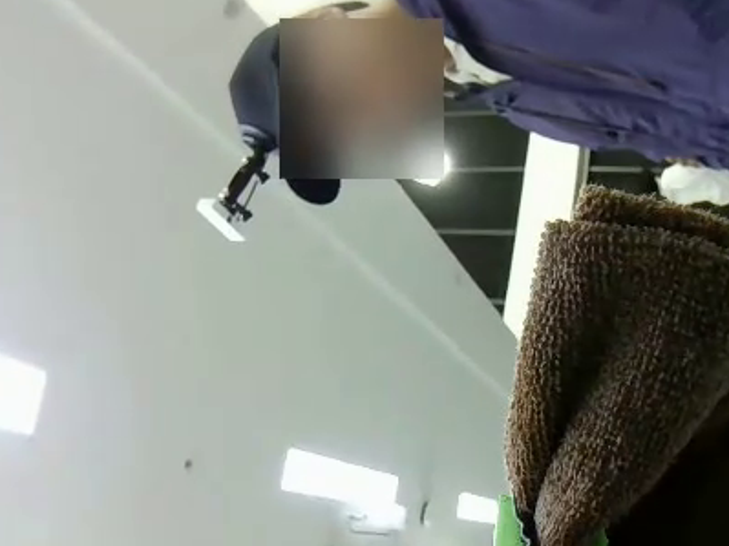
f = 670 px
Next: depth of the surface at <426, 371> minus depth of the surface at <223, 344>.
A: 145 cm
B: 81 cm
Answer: A
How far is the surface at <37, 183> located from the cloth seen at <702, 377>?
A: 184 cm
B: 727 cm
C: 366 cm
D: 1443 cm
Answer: A
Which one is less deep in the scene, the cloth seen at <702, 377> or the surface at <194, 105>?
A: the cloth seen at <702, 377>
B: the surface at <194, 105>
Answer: A
